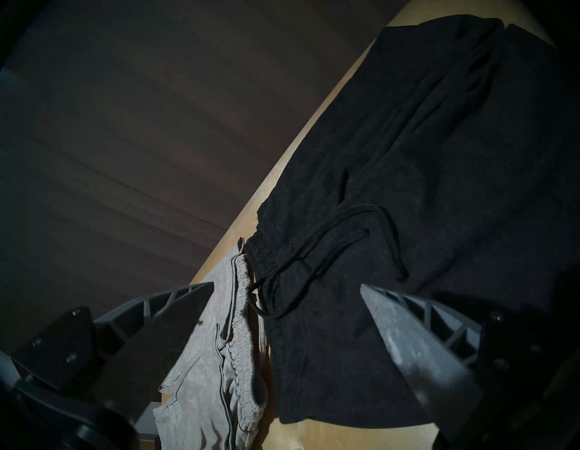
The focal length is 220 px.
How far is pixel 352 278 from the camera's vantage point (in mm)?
215

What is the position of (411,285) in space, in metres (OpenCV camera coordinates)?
(0.098, 0.049, 0.164)

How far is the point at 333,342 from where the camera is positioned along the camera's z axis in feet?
0.623

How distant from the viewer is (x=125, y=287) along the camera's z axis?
1.287 meters

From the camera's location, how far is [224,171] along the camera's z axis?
1022 millimetres

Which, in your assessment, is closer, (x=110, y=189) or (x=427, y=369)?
(x=427, y=369)

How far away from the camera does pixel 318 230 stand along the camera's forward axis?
0.266m

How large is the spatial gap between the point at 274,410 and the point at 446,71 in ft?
1.431

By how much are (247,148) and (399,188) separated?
2.878 feet

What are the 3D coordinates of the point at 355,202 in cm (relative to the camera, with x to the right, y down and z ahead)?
(7.8, -2.4, 24.6)

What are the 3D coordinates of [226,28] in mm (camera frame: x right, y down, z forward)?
(-216, -701, 683)

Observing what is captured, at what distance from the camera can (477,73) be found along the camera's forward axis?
0.169 meters

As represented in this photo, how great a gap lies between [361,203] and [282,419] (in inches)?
8.80

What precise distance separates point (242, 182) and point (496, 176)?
1.018 m

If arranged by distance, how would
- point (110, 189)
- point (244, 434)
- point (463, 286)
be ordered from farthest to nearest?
point (110, 189) → point (244, 434) → point (463, 286)

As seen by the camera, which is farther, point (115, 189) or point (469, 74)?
point (115, 189)

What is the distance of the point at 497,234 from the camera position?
134 millimetres

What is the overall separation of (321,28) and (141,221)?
3.894ft

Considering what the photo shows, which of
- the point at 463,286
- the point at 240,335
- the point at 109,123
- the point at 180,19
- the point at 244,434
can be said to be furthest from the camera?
the point at 109,123

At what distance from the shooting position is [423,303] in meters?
0.075

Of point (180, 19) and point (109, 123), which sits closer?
point (180, 19)

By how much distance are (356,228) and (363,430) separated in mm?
190

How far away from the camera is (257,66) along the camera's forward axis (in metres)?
0.790
